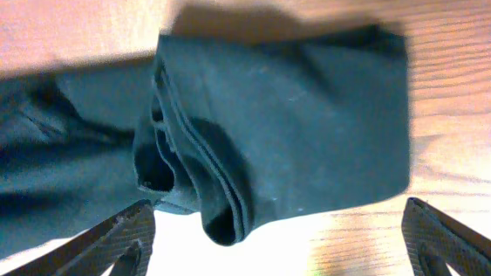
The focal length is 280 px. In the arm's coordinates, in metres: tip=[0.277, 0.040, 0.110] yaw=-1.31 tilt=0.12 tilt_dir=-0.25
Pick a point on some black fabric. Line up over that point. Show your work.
Black fabric: pixel (256, 132)
Where the gripper would land: (268, 129)
Offset right in the image ≈ -0.007 m
Offset up in the image ≈ -0.002 m
Image right, in the arm's axes = (cos(yaw), sin(yaw)) = (cos(-1.31), sin(-1.31)) = (0.258, -0.966)
Image up, in the arm's axes = (-sin(yaw), cos(yaw)) = (0.966, 0.258)
Move = offset right · image right + offset up · image up = -0.007 · (0.258, -0.966) + (-0.002) · (0.966, 0.258) = (-0.004, 0.006) m
Target = tip + move = (0.277, 0.040) + (-0.004, 0.006) = (0.273, 0.046) m
Distance to move = √((-0.004)² + 0.006²) = 0.007 m
Lined up to begin with (within 0.02 m)? 0.007 < 0.02, so yes
